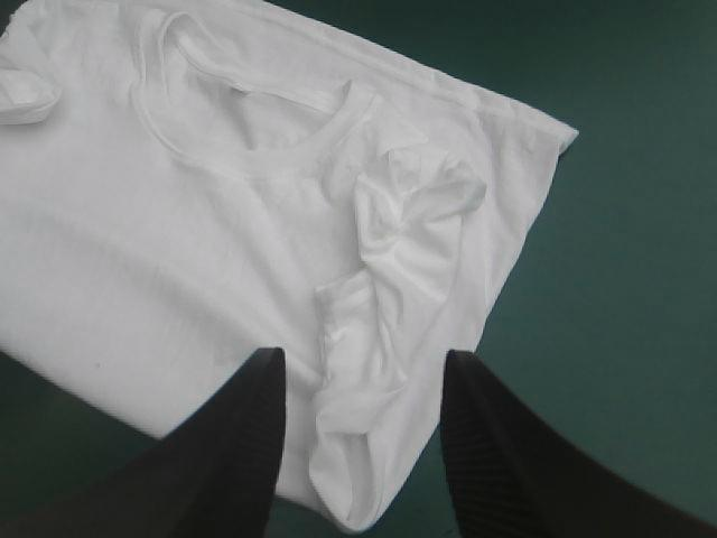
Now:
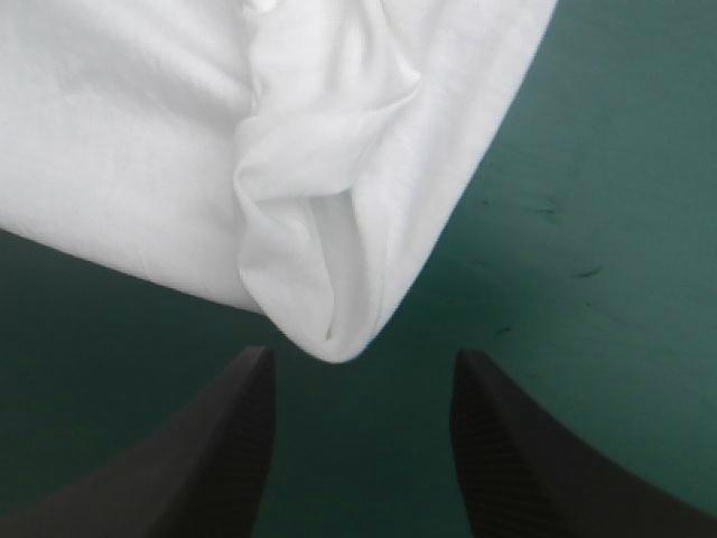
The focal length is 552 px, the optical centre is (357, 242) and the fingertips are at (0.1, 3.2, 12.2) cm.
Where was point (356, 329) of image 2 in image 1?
[365, 515]
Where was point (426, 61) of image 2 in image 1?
[411, 371]
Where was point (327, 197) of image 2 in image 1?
[355, 437]
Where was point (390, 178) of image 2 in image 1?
[388, 430]
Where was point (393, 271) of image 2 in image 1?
[388, 483]
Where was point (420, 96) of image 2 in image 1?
[406, 388]
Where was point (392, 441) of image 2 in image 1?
out of view
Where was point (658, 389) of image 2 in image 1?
out of view
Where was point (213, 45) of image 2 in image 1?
[304, 352]
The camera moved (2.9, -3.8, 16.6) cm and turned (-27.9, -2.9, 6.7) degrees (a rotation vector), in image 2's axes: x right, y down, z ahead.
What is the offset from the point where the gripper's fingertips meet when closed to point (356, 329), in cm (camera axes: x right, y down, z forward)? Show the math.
In image 1: (365, 515)
Lens distortion: small
With the camera's turn undone = (365, 515) rotated by (27.9, 2.9, -6.7) degrees = (405, 224)
Disparity in y = 224 - 329 = -105 px
Pixels from centre = 224 - 242 = -18 px
Depth = (focal length × move down - pixels from centre × move ahead) / disparity = (552 × (-3.8) - (-18) × 16.6) / (-105) = (-2097.6 - (-298.8)) / (-105) = -1798.8 / (-105) = 17.1 cm
Right of the camera = (x - centre x) × depth / focal length = (356 - 357) × 17.1 / 552 = 0.0 cm
Down from the camera = (y - centre y) × depth / focal length = (329 - 242) × 17.1 / 552 = 2.7 cm
From the fingertips = (right, down, depth) - fingertips = (0.0, 2.7, 17.1) - (0.1, 3.2, 12.2) = (-0.1, -0.5, 4.9) cm
Would the fingertips close on that exact spot? no
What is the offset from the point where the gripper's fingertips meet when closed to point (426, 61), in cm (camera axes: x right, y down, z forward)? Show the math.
In image 1: (411, 371)
Lens distortion: small, but the shift is too small to rely on once the turn is undone
Depth by eye ≈ 16.3 cm
Right of the camera = (x - centre x) × depth / focal length = (426 - 357) × 16.3 / 552 = 2.0 cm
Down from the camera = (y - centre y) × depth / focal length = (61 - 242) × 16.3 / 552 = -5.3 cm
From the fingertips = (right, down, depth) - fingertips = (2.0, -5.3, 16.3) - (0.1, 3.2, 12.2) = (1.9, -8.5, 4.1) cm
Would the fingertips close on that exact spot? no
